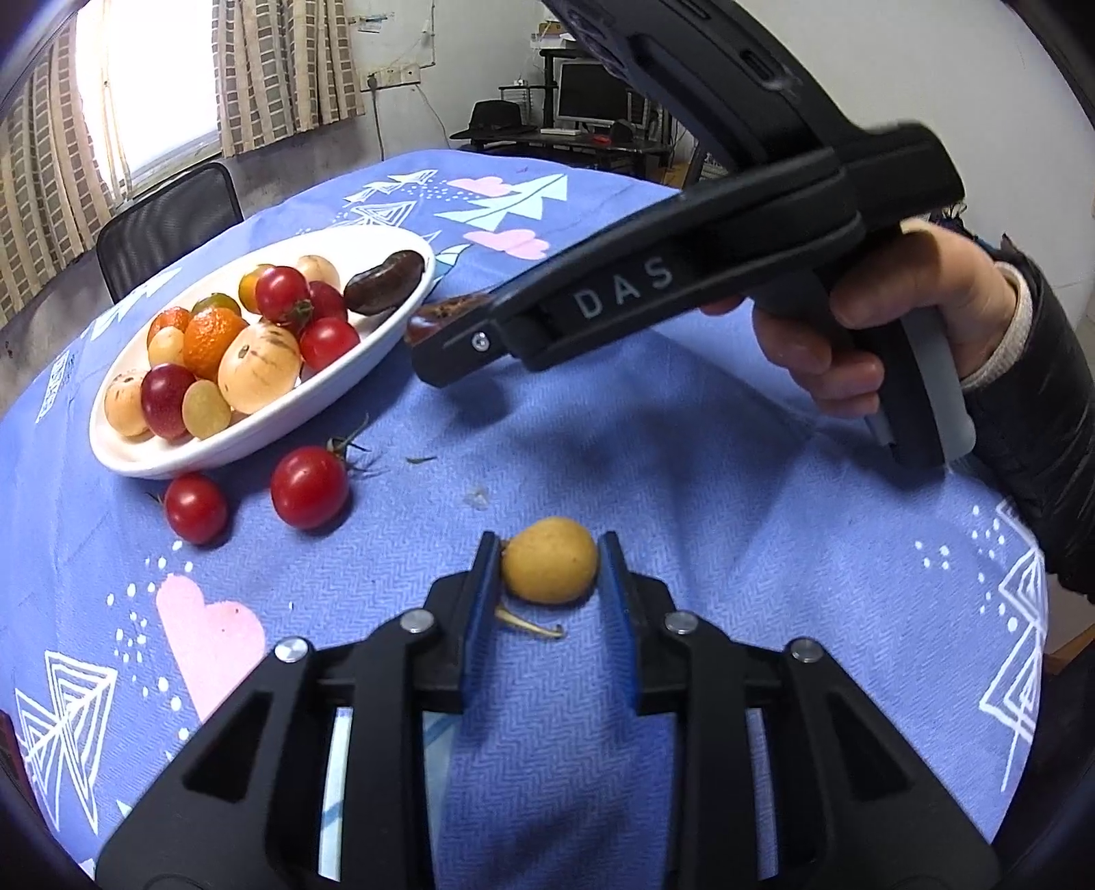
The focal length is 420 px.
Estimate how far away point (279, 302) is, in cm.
16.1
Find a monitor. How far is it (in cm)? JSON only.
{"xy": [590, 97], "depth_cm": 130.2}
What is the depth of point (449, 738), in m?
0.093
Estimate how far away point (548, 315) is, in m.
0.084
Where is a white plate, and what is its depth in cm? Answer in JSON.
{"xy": [355, 248], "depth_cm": 28.1}
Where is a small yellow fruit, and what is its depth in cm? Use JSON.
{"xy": [549, 563], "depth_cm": 11.4}
